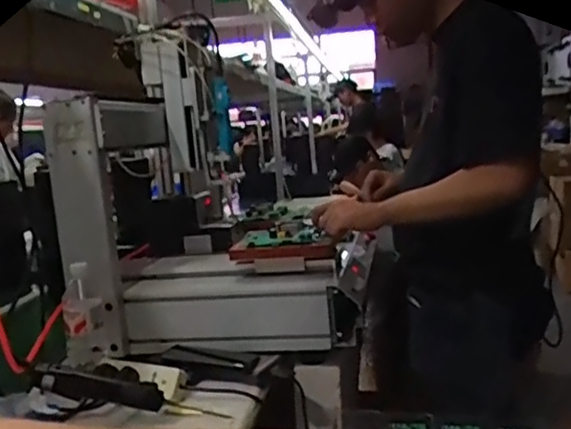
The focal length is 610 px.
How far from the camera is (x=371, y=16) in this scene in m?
1.116

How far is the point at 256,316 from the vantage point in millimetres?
1088

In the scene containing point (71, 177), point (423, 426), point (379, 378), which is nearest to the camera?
point (423, 426)

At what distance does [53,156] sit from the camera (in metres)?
1.073

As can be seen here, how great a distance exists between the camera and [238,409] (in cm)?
96.2

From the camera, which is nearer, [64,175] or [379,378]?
[64,175]

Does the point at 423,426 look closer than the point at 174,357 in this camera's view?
Yes

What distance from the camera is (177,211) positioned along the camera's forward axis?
54.05 inches

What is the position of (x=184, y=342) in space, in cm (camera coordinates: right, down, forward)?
(-18.5, 23.5, 111.6)

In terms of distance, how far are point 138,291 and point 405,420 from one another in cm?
54.9

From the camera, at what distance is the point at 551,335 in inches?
47.79

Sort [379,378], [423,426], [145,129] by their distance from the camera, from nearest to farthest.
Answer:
1. [423,426]
2. [145,129]
3. [379,378]

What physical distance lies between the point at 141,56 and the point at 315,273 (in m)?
0.586

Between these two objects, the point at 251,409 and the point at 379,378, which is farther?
the point at 379,378

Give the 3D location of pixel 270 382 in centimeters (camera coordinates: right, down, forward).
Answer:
(-2.7, 29.4, 106.6)

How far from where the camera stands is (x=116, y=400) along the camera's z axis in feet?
2.990

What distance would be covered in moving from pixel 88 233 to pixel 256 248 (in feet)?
0.988

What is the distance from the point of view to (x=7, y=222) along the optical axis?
1.887m

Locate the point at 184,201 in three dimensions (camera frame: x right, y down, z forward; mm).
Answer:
(-224, -28, 1343)

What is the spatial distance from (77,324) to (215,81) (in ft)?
1.855

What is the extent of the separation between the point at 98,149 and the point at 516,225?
0.770 meters

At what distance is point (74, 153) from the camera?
106.3 cm

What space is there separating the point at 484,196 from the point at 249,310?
1.458 feet
